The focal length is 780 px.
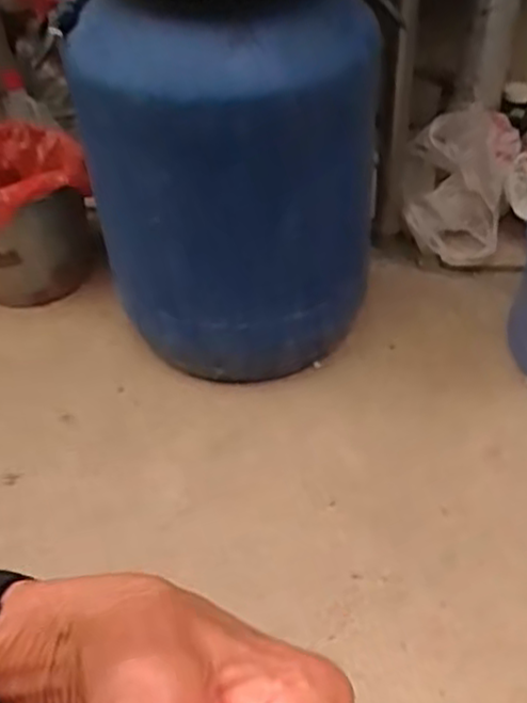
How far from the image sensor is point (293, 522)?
930mm

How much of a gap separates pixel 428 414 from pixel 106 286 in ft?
1.773

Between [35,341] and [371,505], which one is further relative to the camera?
[35,341]

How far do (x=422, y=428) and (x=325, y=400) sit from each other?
0.451 feet

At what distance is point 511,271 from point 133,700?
1.116m

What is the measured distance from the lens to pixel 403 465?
959 millimetres

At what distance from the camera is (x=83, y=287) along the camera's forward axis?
126.0cm

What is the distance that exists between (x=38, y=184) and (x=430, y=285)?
61.2 centimetres

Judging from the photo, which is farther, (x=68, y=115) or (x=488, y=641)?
(x=68, y=115)

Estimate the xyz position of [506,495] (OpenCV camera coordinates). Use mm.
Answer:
(285, 169, 891)

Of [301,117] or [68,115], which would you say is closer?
[301,117]

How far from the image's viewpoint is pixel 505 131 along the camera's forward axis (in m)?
1.179

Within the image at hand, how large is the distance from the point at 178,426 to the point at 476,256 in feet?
1.751

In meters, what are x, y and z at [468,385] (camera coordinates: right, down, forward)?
(0.279, 0.046, 1.038)

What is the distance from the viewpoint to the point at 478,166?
1.203 metres

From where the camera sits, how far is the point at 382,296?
1.203 metres

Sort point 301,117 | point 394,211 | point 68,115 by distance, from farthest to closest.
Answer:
point 68,115 → point 394,211 → point 301,117

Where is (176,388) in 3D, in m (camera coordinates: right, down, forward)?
(-0.119, 0.052, 1.079)

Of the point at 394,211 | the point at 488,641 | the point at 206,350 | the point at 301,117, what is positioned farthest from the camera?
the point at 394,211

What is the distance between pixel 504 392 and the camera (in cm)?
101.9

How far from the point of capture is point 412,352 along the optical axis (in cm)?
109.7

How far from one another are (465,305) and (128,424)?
522 mm

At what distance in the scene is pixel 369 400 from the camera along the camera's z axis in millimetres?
1044
